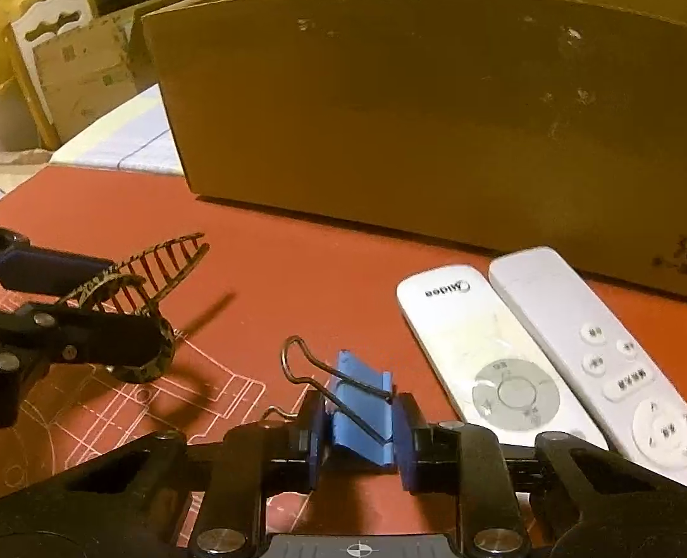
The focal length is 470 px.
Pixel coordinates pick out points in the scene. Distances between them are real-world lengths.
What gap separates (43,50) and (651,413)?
1.49 meters

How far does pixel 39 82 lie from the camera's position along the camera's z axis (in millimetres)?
1102

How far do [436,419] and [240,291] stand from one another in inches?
4.67

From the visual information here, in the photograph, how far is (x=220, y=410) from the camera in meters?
0.18

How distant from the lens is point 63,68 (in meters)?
1.04

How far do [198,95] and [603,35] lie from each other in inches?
8.27

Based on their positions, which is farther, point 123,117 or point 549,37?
point 123,117

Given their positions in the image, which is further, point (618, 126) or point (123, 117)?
point (123, 117)

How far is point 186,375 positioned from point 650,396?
7.41 inches

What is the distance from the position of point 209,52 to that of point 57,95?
4.015ft

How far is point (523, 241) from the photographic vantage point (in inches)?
8.65

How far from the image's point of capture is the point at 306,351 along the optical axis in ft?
0.66

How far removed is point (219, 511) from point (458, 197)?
0.19 meters

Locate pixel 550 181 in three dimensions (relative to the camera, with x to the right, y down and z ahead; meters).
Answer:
(0.090, -0.043, 0.192)

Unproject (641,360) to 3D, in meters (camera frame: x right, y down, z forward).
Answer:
(0.115, 0.031, 0.156)

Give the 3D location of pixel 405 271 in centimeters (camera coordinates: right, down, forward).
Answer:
(3.1, -0.4, 23.4)

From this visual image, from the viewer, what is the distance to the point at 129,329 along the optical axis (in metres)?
0.15

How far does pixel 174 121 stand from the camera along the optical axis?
27.2 centimetres

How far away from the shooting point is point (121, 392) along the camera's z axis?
19.1 cm

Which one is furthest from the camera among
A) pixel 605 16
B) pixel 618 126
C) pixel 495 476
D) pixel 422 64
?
pixel 422 64

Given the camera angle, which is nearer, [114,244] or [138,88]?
[114,244]

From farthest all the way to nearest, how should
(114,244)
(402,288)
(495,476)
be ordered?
1. (114,244)
2. (402,288)
3. (495,476)

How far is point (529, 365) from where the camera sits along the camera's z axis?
16.0cm
